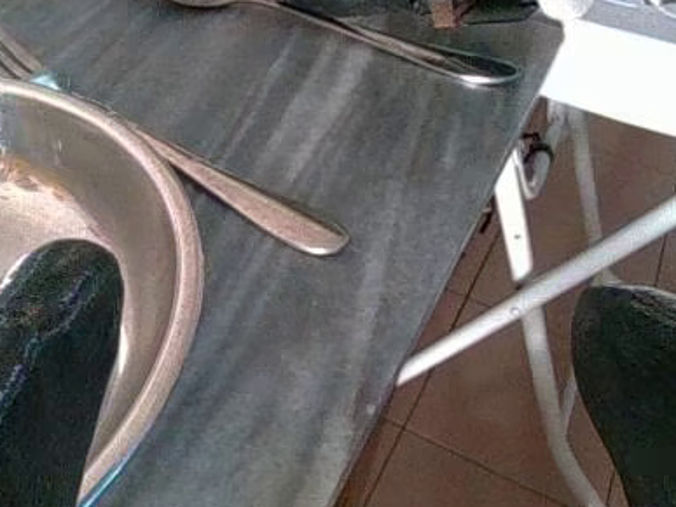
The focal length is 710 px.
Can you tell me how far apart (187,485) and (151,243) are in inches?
2.40

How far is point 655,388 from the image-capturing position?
83 mm

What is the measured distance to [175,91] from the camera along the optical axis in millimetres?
262

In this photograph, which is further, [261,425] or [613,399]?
[261,425]

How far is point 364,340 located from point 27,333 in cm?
12.7

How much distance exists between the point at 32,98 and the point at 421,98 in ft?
0.466

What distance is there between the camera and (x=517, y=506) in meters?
0.942

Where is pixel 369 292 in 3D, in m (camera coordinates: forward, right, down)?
(0.203, 0.009, 0.011)

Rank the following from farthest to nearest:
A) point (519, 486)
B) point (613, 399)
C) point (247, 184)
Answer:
point (519, 486)
point (247, 184)
point (613, 399)

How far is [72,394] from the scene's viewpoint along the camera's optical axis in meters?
0.082

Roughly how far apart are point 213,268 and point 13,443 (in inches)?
5.41

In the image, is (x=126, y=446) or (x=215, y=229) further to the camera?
(x=215, y=229)

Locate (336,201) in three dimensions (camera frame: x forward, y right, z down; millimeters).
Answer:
(228, -1, -17)

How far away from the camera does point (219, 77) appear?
0.271 m

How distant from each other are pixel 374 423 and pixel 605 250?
52.3 centimetres

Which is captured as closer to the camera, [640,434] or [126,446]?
[640,434]

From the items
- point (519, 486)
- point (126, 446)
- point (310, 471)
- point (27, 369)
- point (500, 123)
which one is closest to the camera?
point (27, 369)

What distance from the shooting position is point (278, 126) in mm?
252

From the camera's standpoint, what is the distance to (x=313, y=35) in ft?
0.976

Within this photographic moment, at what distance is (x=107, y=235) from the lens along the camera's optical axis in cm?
19.4

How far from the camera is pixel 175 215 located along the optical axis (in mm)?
175

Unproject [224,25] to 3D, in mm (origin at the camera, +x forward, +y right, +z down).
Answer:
(298, -49, -98)

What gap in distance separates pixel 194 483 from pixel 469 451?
0.888m
